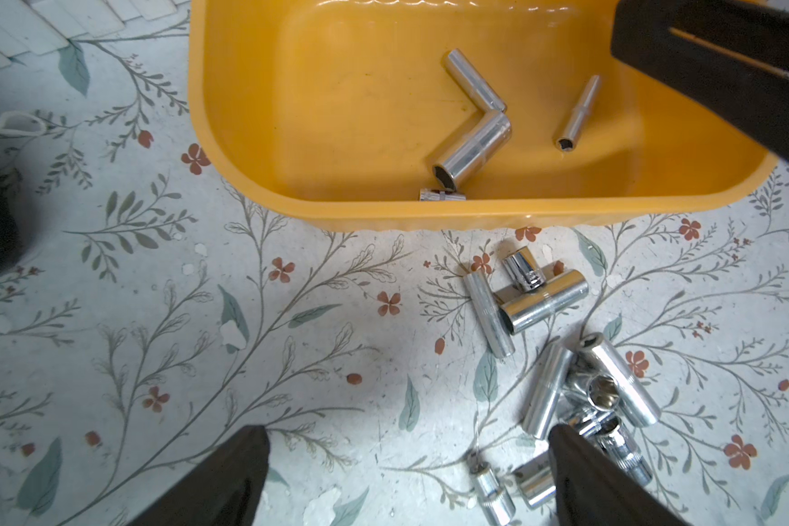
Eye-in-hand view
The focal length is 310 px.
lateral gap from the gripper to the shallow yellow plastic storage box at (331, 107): 2 inches to the left
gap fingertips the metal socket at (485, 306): 3 inches
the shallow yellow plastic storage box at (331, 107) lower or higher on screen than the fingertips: higher
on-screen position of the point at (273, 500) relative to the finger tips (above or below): below
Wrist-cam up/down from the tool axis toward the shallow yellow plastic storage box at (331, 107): up
